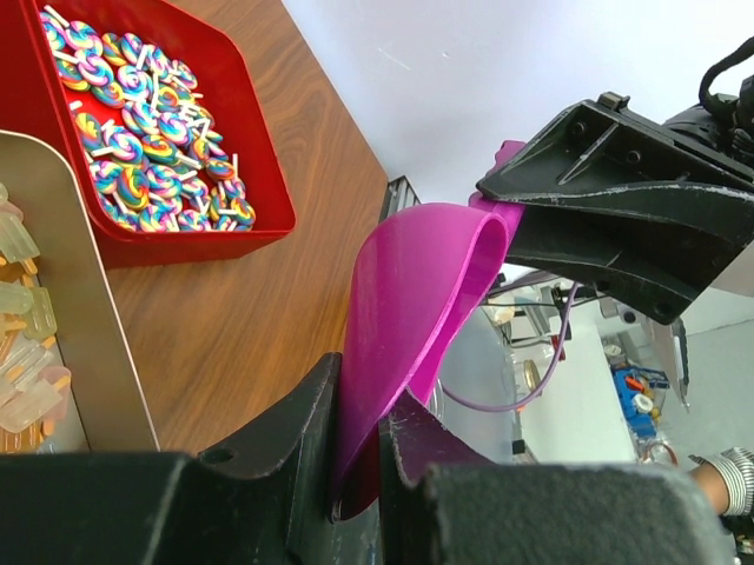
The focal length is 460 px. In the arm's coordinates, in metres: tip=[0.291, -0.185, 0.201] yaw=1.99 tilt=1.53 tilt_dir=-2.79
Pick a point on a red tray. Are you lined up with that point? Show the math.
Red tray: at (35, 111)
Where the gripper would land, going straight down: (47, 460)
Offset right in the image ≈ -0.093 m
Offset up in the image ≈ 0.153 m
Image right, in the arm's axes = (cos(yaw), sin(yaw)) = (cos(1.99), sin(1.99)) = (-0.407, 0.913)
Image up, in the arm's axes = (-sin(yaw), cos(yaw)) = (-0.913, -0.407)
Move = offset right · image right + offset up · image up = -0.093 · (-0.407, 0.913) + 0.153 · (-0.913, -0.407) = (-0.102, -0.147) m
Target = tip + move = (0.291, -0.185) + (-0.102, -0.147) = (0.189, -0.332) m
Distance to move = √((-0.102)² + (-0.147)²) = 0.179 m
Lined up (within 0.02 m)? 0.179 ≥ 0.02, so no
